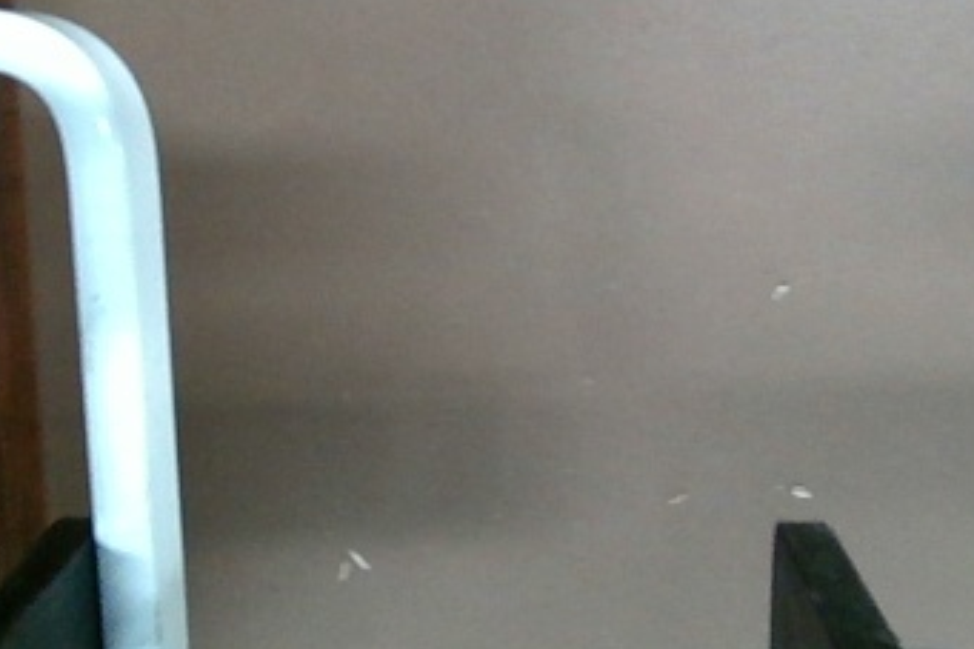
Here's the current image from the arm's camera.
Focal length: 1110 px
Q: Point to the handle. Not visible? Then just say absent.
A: (124, 324)
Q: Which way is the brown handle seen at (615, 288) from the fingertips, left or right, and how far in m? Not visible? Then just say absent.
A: absent
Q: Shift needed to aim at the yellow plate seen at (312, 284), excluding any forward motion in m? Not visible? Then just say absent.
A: absent
